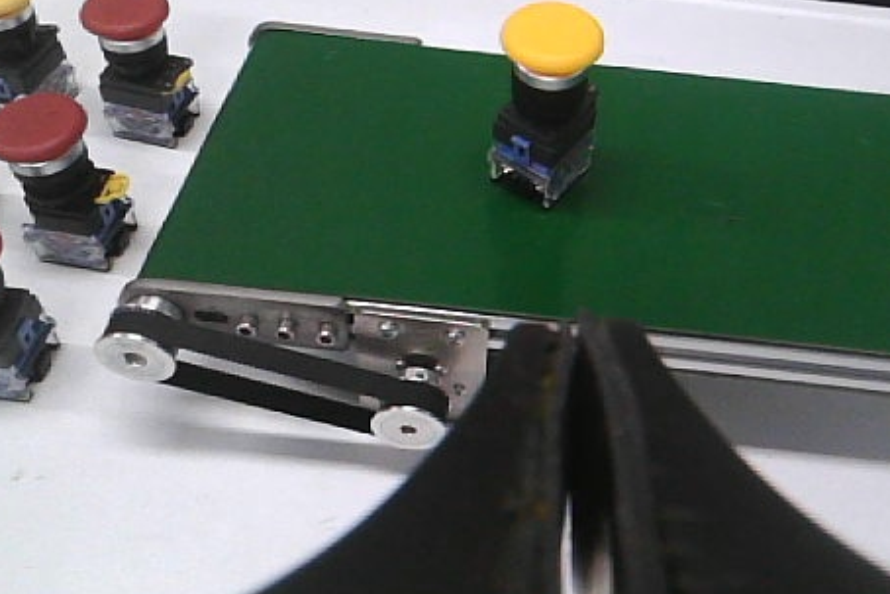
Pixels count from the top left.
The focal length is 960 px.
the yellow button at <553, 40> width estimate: 3.5 centimeters.
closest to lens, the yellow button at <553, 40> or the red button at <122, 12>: The yellow button.
